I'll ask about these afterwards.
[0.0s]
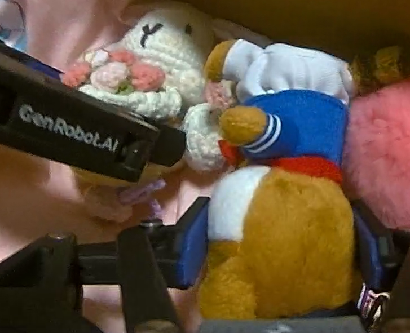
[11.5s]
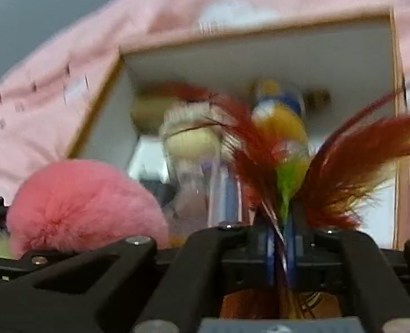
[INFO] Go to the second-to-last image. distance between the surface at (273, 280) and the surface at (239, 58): 8 centimetres
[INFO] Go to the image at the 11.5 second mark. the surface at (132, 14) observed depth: 74 centimetres
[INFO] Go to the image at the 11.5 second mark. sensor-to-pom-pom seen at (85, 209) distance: 18 centimetres
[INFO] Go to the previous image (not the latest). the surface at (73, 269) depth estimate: 8 centimetres
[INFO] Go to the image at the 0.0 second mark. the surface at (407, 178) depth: 15 centimetres
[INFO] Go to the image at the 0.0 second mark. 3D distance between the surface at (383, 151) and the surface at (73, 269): 12 centimetres
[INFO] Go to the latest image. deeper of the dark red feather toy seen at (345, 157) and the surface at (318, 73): the surface at (318, 73)
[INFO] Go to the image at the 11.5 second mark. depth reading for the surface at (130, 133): 47 centimetres
